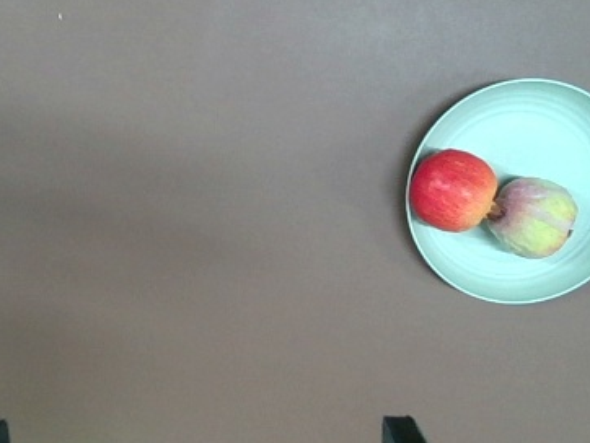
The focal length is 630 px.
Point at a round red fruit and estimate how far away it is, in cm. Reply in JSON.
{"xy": [453, 186], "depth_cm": 57.3}
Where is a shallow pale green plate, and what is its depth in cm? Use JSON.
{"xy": [548, 129], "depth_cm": 62.1}
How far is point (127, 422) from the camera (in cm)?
72.2
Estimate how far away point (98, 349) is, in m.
0.706
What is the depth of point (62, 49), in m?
0.642
